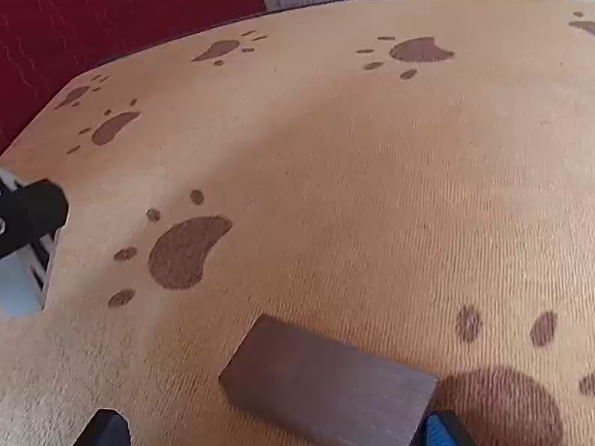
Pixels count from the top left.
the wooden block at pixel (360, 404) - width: 1 inch.
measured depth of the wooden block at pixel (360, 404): 5 inches.
